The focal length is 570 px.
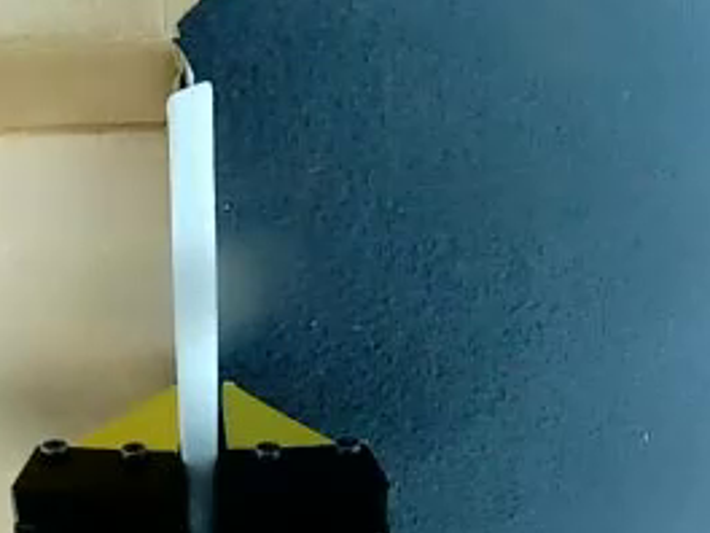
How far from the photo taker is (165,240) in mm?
101

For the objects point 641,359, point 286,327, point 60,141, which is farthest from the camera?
point 641,359

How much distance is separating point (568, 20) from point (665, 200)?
52 millimetres

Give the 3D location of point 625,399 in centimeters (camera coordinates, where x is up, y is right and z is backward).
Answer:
(-3.7, 7.4, -13.8)

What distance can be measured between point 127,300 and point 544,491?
0.113 m

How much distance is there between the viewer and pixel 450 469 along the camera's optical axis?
126 millimetres

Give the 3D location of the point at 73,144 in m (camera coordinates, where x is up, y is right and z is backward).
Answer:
(0.022, -0.051, -0.092)

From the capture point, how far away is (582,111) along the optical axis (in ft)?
0.403

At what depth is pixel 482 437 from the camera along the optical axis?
127mm

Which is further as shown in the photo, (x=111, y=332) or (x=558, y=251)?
(x=558, y=251)

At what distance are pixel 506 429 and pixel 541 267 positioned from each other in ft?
0.124

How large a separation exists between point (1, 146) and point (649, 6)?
159 mm

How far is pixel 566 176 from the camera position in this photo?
4.86 inches

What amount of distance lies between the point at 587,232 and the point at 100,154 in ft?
0.353

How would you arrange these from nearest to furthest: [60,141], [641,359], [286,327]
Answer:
1. [60,141]
2. [286,327]
3. [641,359]

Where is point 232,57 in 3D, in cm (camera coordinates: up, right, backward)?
(4.0, -2.3, -10.2)

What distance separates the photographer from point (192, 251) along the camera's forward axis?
0.241 feet

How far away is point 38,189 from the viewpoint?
92 mm

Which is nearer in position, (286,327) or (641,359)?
(286,327)

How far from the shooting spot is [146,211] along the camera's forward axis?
99mm

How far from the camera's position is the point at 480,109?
116 mm

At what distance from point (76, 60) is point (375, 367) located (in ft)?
0.275

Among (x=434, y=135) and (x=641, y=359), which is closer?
(x=434, y=135)
